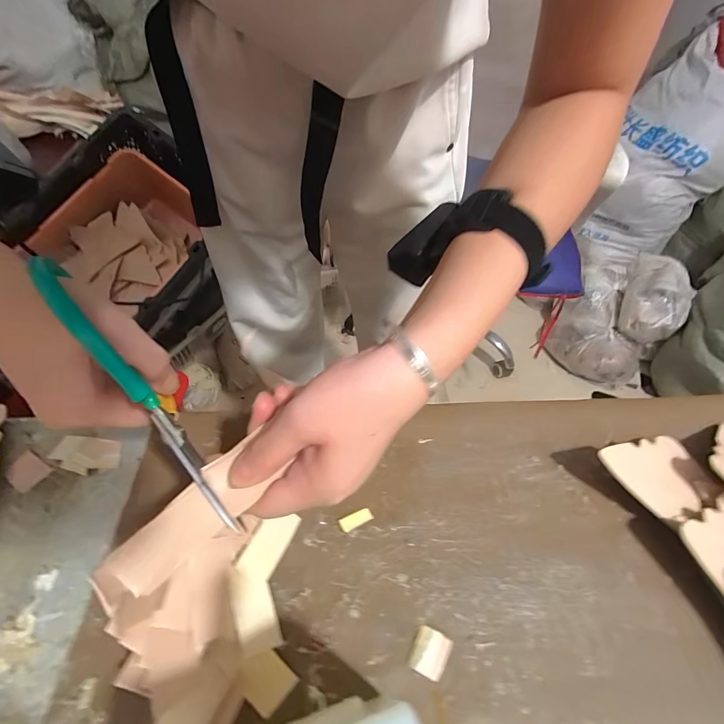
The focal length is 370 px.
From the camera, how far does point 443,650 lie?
8.74 inches

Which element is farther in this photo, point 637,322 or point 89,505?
point 637,322

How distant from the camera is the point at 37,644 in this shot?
0.714 feet

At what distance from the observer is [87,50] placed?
145.7 cm

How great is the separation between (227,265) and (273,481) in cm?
47.1

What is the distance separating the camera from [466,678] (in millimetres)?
215

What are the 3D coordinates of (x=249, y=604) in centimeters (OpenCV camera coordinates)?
(-6.9, 14.9, 22.4)

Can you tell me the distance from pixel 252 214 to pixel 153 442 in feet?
1.079

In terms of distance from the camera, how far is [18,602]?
0.230 meters

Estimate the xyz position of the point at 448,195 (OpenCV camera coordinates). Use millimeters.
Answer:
(115, -222, 487)

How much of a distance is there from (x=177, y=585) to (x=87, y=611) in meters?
0.076

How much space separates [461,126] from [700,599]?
0.498 meters

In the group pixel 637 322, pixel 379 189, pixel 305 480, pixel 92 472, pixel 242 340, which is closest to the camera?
pixel 305 480

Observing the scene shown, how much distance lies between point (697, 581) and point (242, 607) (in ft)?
0.978

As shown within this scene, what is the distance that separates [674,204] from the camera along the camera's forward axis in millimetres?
1355

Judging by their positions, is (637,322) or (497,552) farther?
(637,322)

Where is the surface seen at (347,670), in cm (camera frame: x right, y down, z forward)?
(-0.9, 18.2, 21.6)

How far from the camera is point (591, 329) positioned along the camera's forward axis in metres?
1.273

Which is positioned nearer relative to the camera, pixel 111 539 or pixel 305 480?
pixel 305 480

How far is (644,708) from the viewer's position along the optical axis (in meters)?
0.210

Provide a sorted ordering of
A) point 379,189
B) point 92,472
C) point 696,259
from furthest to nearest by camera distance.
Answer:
point 696,259 → point 379,189 → point 92,472

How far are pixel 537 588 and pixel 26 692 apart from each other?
0.310 meters

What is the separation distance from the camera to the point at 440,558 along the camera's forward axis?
256 millimetres
